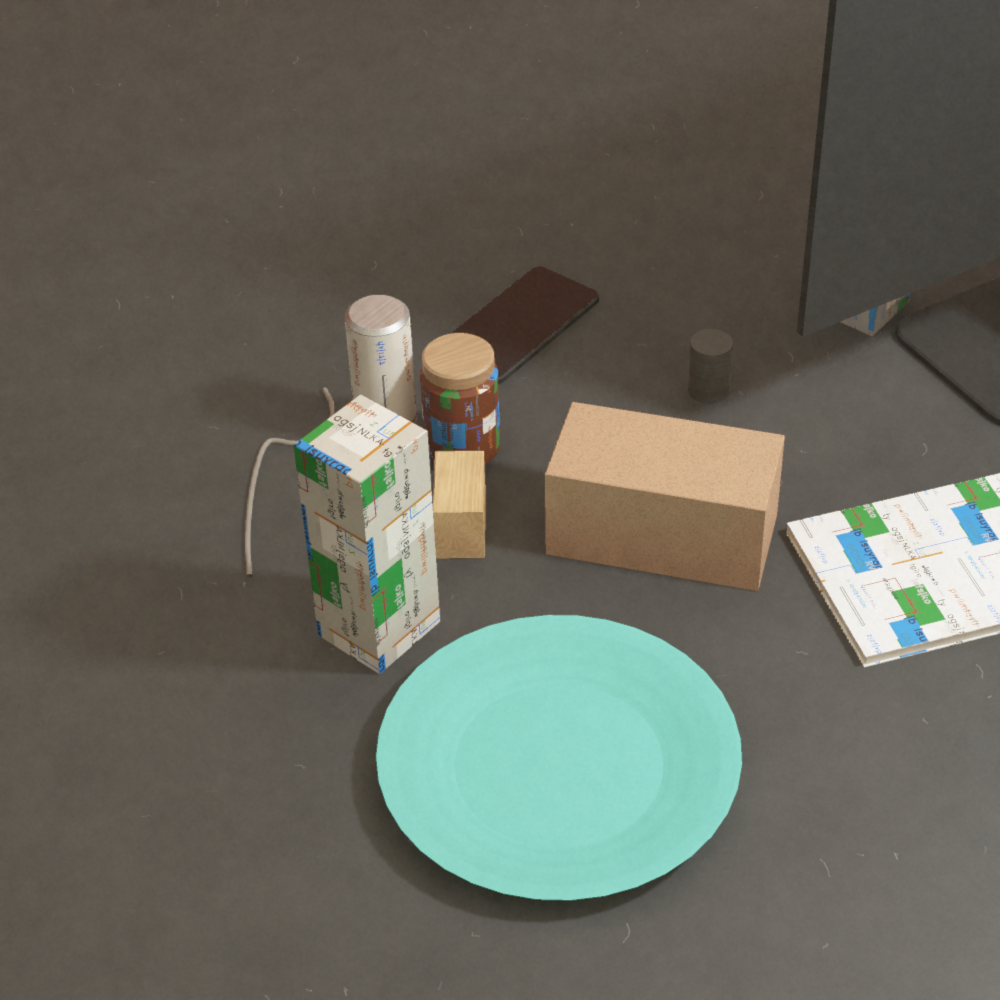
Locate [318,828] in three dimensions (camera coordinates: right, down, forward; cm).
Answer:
(-12.9, 23.3, 140.4)

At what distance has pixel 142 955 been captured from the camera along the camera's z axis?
1.331m

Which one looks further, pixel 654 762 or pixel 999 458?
pixel 999 458

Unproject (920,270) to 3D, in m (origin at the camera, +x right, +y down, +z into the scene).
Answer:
(0.343, -0.187, 1.619)

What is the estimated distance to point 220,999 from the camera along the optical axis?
1305 millimetres

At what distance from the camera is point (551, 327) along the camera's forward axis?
1797mm

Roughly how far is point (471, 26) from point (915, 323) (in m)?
0.688

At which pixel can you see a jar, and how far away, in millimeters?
[460,395], 1610 millimeters

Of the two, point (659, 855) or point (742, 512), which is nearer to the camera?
point (659, 855)

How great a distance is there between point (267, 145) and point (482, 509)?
0.646m

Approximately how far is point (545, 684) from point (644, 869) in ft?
0.630

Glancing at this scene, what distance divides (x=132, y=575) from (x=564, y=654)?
360 millimetres

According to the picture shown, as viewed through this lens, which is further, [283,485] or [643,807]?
[283,485]

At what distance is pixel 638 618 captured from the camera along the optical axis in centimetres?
154.4

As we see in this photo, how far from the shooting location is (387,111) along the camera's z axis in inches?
81.90

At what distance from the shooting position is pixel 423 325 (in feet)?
5.961

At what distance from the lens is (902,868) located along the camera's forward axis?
4.484ft

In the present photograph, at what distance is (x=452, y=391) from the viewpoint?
5.284 feet

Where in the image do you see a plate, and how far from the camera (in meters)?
(559, 757), 1.440 meters
